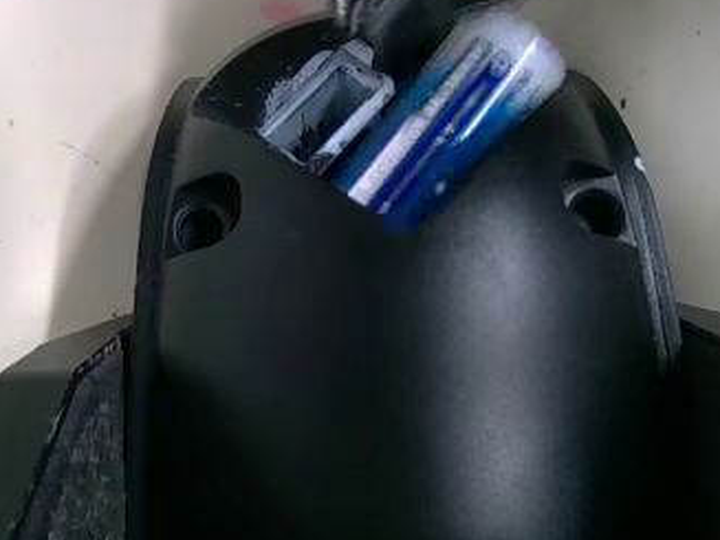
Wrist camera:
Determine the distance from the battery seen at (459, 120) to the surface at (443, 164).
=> 0.5 centimeters
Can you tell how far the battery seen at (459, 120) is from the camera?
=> 8.8 centimeters
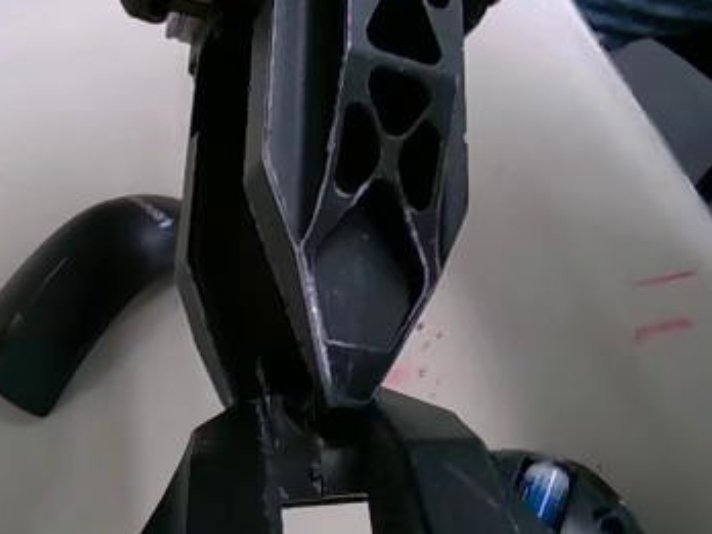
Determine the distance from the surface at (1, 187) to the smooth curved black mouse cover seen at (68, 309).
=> 10.7 centimeters
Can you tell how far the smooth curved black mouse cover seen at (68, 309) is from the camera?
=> 27.9 centimeters
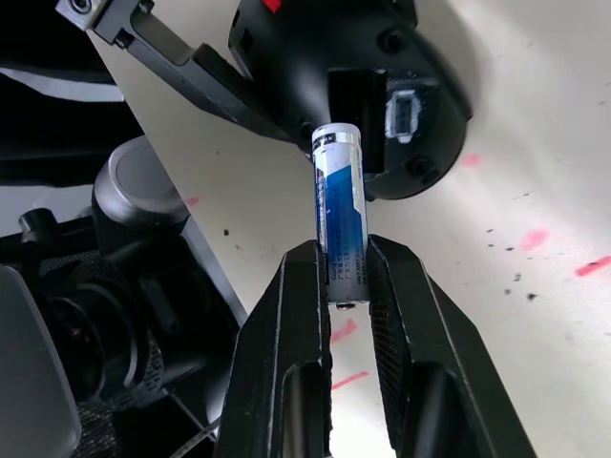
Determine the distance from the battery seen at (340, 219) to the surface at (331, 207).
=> 0.4 centimeters
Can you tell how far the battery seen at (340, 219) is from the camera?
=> 9.0 centimeters
